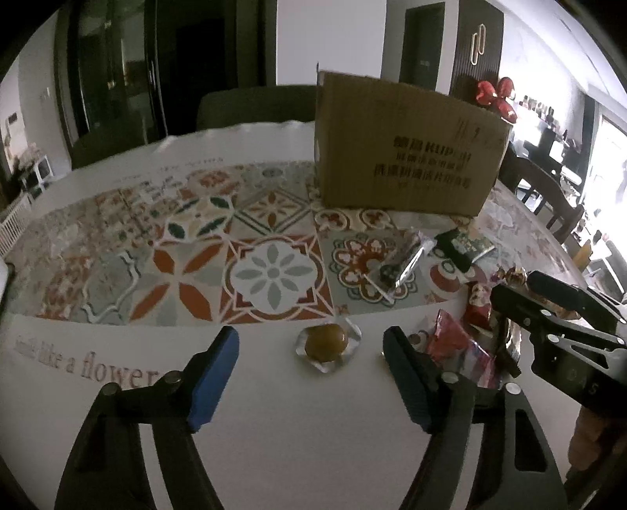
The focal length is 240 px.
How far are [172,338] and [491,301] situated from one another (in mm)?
229

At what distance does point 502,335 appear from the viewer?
0.143 metres

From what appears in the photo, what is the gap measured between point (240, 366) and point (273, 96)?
0.678 meters

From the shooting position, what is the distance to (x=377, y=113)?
0.184 meters

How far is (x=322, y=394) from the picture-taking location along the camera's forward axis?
136 millimetres

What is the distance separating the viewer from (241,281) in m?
0.196

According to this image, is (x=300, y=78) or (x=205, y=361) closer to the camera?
(x=205, y=361)

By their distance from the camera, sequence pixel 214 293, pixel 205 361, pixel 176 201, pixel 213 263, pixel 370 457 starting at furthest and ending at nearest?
pixel 176 201 → pixel 213 263 → pixel 214 293 → pixel 370 457 → pixel 205 361

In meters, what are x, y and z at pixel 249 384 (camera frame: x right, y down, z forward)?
(-0.040, 0.076, 0.139)

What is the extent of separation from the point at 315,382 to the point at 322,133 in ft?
0.777

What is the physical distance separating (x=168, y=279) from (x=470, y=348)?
9.95 inches

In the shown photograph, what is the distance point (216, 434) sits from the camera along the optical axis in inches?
4.46

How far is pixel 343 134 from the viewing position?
0.665 feet

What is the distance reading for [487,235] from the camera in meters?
0.259

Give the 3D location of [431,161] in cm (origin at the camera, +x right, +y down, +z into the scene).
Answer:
(13.2, -11.4, 22.1)

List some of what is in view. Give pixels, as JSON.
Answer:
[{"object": "clear wrapper", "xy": [327, 343]}]

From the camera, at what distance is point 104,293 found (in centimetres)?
17.6

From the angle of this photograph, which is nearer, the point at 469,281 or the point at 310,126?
the point at 469,281
